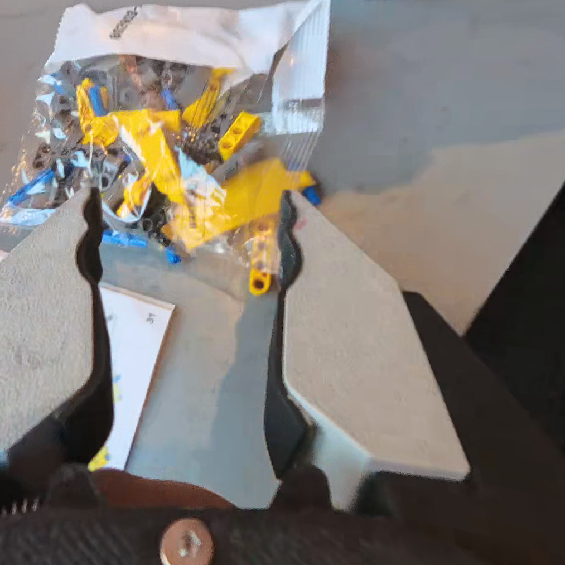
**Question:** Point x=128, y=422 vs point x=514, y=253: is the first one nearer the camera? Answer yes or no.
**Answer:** yes

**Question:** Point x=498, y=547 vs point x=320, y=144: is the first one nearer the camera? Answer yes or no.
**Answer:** yes

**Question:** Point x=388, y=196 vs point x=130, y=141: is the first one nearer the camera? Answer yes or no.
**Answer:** no

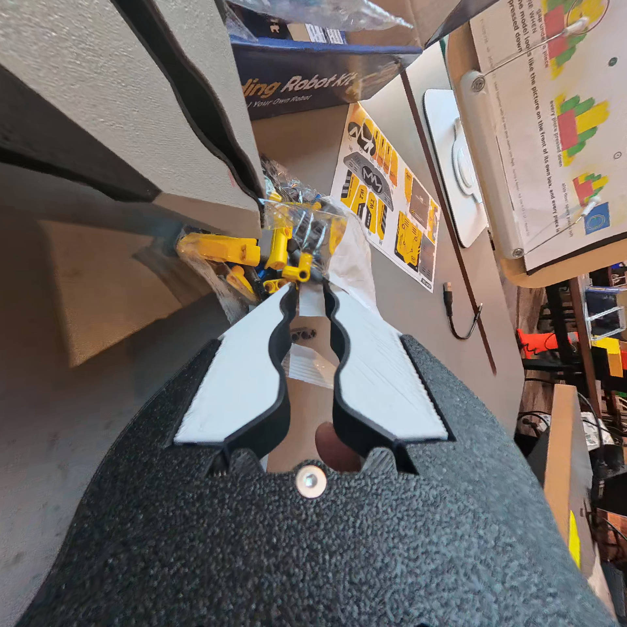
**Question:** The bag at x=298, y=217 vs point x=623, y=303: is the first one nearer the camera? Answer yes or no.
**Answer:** yes

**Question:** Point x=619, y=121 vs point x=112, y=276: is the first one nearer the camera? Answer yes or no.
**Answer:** no

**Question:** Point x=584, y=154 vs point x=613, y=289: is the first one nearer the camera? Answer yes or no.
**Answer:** yes

